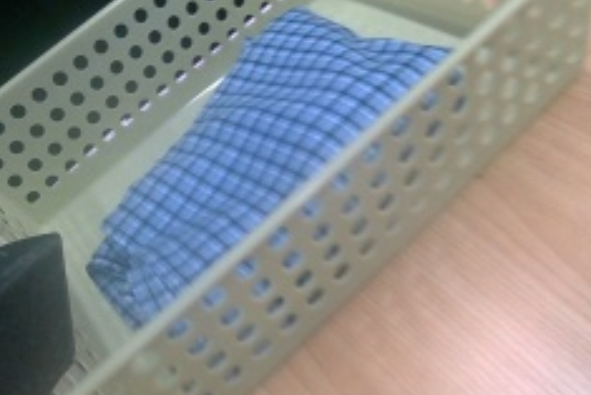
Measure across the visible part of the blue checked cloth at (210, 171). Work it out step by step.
Actual size ≈ 18.7 cm
Opposite edges: (92, 278), (359, 38)
Size in the image = √((359 - 92)² + (278 - 38)²) = 359 px
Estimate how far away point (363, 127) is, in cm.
23.3
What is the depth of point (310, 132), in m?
0.237
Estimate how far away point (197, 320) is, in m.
0.182
